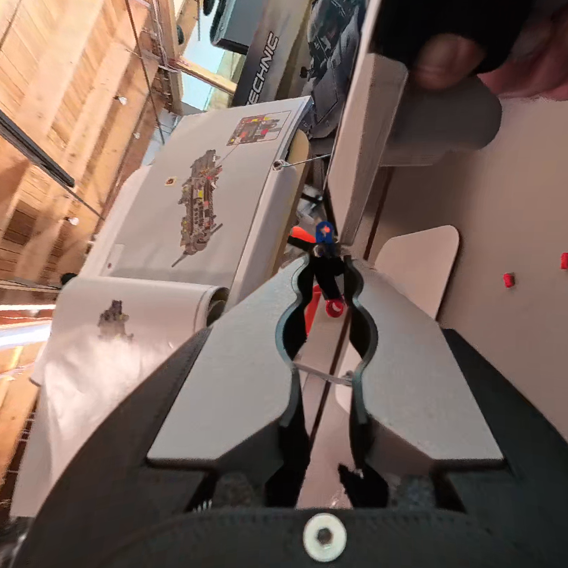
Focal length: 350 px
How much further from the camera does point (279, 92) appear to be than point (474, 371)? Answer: 48.4 cm
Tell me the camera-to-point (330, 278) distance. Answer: 14.1 cm
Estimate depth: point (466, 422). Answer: 6.4 cm
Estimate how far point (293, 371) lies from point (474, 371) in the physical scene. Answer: 4.2 cm
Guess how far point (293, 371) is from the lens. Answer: 8.1 cm
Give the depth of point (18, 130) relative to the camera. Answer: 364.9 cm
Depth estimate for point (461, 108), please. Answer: 12.4 cm
